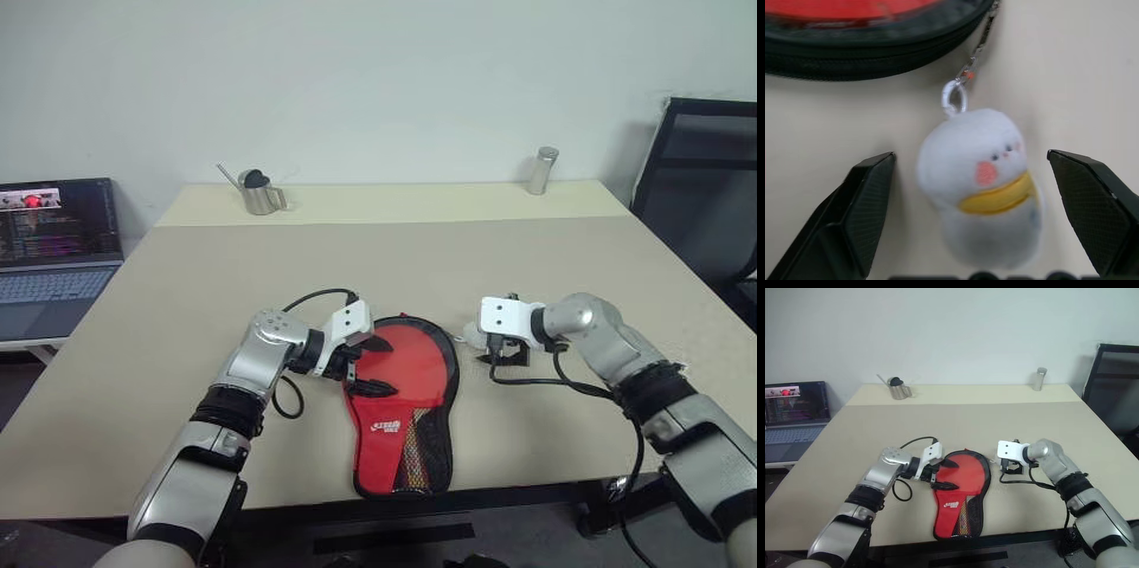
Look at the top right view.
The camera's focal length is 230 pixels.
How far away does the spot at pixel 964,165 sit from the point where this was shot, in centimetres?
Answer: Roughly 8.3 cm
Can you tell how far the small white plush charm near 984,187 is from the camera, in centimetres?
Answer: Roughly 8.4 cm
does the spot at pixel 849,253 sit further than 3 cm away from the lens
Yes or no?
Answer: Yes
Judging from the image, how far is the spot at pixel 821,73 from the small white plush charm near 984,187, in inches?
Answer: Roughly 2.9 in
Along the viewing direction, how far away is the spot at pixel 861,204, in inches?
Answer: Roughly 2.6 in
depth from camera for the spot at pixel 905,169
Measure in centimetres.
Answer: Roughly 10.1 cm
